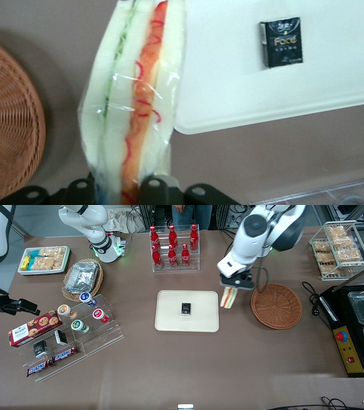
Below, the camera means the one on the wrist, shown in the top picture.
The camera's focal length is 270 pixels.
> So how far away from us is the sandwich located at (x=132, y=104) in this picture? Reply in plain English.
The sandwich located at (x=132, y=104) sits 13.0 centimetres from the camera.
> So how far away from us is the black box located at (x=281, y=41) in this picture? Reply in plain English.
The black box located at (x=281, y=41) sits 40.7 centimetres from the camera.
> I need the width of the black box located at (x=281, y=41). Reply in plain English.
The true width of the black box located at (x=281, y=41) is 5.6 centimetres.
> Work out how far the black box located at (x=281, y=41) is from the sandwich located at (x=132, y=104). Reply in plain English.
The Euclidean distance from the black box located at (x=281, y=41) to the sandwich located at (x=132, y=104) measures 34.8 centimetres.
